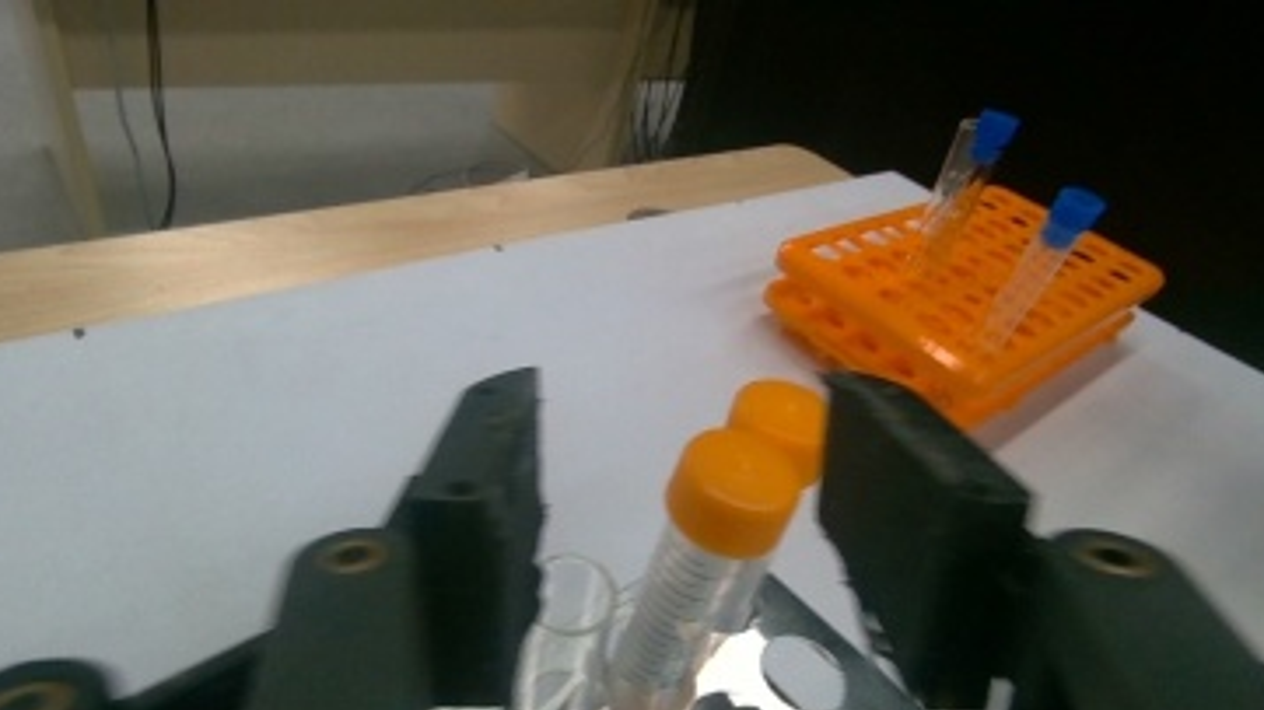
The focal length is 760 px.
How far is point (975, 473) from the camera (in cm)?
7.4
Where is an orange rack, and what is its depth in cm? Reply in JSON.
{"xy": [887, 320], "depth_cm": 35.1}
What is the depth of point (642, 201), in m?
0.552
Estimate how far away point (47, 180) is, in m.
1.642
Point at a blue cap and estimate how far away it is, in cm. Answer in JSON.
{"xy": [1076, 208], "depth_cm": 28.2}
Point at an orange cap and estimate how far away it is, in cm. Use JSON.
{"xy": [737, 484], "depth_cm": 12.3}
